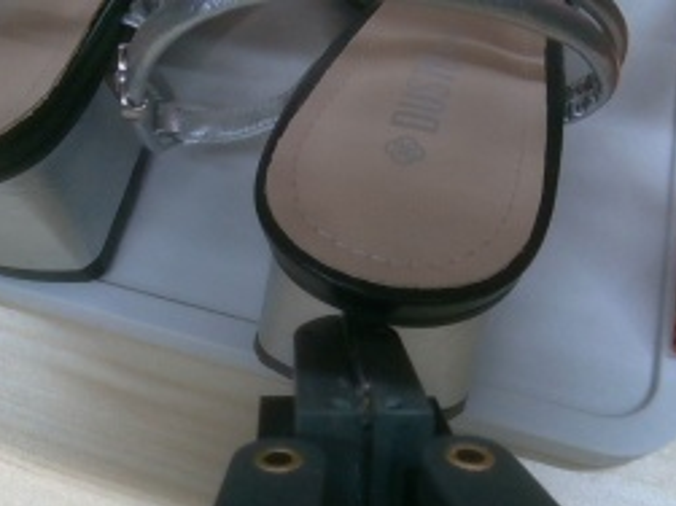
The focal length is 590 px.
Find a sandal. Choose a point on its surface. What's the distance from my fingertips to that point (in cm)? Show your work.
Where the fingertips would meet: pixel (333, 357), depth ≈ 11.2 cm
Sandal: pixel (408, 168), depth ≈ 9.2 cm
Ahead = object depth - fingertip depth = 9.2 - 11.2 = -2.0 cm
Right of the fingertips ≈ 1.0 cm
Down from the fingertips ≈ -3.1 cm
Total distance = sqrt(ahead^2 + right^2 + down^2) = sqrt((-2.0)^2 + 1.0^2 + (-3.1)^2) = 3.8 cm
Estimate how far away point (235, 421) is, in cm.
15.5
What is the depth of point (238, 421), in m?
0.155
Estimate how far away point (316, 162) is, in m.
0.093
